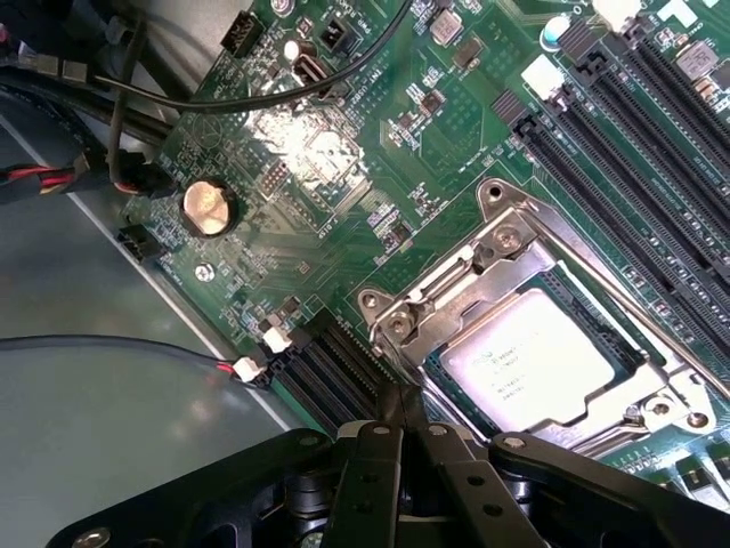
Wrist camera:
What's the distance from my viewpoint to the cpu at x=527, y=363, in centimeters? approx. 14.3 cm
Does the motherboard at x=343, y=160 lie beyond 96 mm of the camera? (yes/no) yes
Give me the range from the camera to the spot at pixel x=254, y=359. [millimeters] approx. 166 mm
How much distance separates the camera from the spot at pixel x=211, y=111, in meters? approx. 0.130 m
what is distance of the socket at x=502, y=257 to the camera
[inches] approx. 5.4 in
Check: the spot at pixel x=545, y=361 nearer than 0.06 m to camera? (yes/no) no
